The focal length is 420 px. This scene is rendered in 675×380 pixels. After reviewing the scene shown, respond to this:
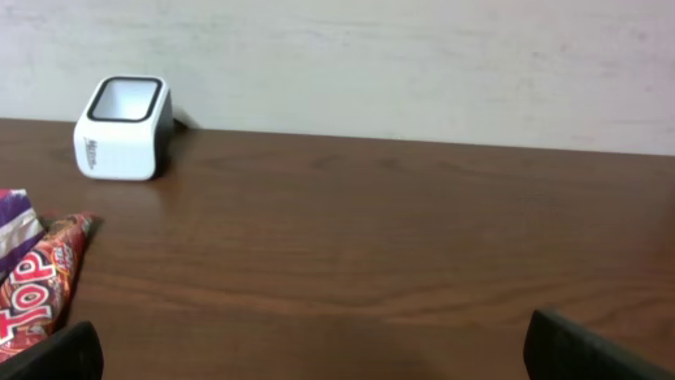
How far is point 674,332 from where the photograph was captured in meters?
0.337

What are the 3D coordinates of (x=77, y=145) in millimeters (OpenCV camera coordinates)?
(-282, -49, 435)

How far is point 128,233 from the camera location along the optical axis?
14.91 inches

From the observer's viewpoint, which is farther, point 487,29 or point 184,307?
point 487,29

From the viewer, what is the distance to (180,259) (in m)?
0.355

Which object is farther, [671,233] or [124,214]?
[671,233]

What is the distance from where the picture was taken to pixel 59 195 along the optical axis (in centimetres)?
42.3

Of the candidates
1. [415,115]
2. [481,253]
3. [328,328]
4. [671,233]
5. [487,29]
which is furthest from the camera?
[415,115]

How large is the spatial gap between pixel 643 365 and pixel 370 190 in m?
0.417

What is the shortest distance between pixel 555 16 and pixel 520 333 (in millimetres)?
422

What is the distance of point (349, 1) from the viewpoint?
20.93 inches

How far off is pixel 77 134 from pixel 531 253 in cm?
47.7

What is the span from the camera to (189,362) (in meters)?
0.268

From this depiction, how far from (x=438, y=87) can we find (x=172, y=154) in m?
0.366

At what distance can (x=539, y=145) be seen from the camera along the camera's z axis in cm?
63.9

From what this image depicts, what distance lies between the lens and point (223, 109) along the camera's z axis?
593mm

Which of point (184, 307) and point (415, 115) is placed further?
point (415, 115)

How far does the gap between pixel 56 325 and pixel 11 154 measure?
33.6 cm

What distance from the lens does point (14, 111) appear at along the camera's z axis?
1.903 ft

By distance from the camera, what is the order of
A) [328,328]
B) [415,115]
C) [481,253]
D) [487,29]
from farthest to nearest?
1. [415,115]
2. [487,29]
3. [481,253]
4. [328,328]

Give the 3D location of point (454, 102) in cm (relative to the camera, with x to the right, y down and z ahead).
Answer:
(16.1, -12.1, 60.2)

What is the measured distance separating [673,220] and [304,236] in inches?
16.08

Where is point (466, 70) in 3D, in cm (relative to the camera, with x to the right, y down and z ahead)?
(17.0, -15.9, 58.1)
